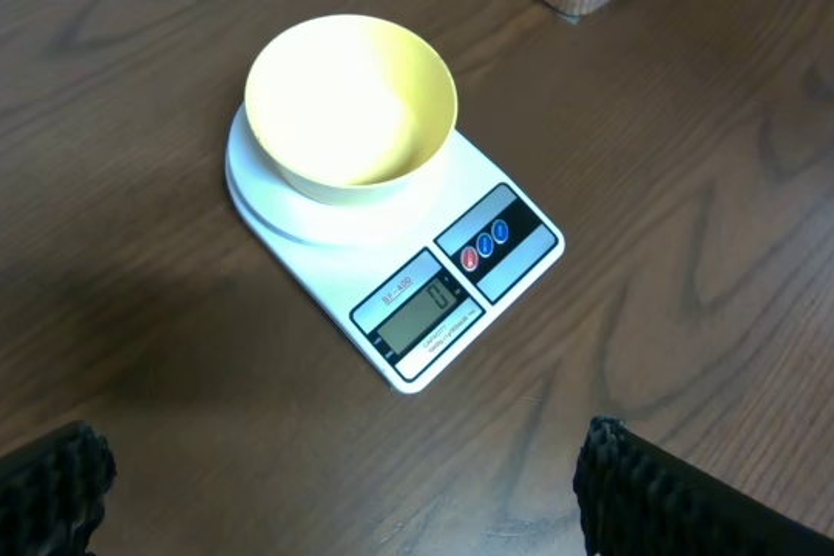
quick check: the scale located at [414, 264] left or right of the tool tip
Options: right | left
right

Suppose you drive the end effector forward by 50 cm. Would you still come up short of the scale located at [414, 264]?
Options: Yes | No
No

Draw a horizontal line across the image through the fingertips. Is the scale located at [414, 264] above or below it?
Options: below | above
above

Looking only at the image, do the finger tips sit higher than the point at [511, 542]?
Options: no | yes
yes

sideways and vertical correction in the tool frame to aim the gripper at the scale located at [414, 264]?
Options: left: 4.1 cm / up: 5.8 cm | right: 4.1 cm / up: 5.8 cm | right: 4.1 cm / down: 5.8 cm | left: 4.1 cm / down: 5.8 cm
right: 4.1 cm / down: 5.8 cm

